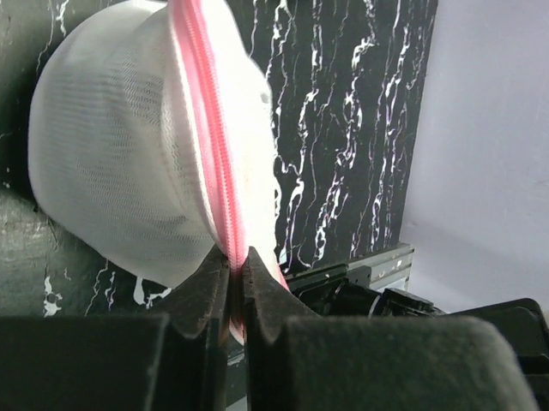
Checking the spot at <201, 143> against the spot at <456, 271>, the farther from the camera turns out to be the spot at <456, 271>.
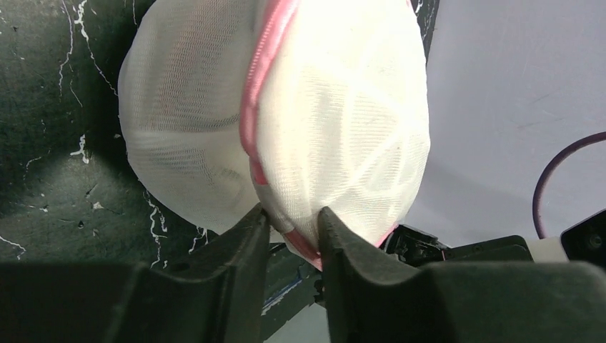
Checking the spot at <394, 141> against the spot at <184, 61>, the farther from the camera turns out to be the spot at <394, 141>.
